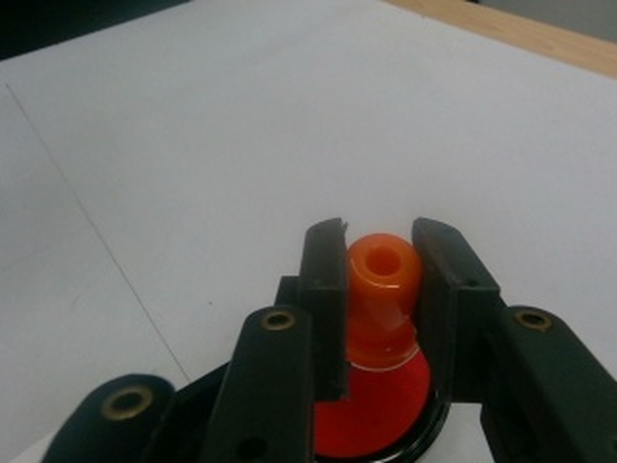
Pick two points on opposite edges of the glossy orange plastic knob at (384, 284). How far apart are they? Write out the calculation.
Physical size: about 3.2 cm
Opposite edges: (382, 369), (386, 234)
Apparent size = sqrt((386 - 382)^2 + (369 - 234)^2) = 135 px
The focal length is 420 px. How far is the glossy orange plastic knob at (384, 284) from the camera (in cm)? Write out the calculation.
Distance from the camera = focal length * physical size / apparent size = 420 * 3.2 / 135 = 10.0 cm
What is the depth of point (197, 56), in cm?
32.3
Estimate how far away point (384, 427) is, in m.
0.122
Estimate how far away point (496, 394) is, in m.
0.071
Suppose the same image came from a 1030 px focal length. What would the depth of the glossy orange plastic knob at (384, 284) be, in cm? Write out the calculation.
Distance from the camera = focal length * physical size / apparent size = 1030 * 3.2 / 135 = 24.4 cm
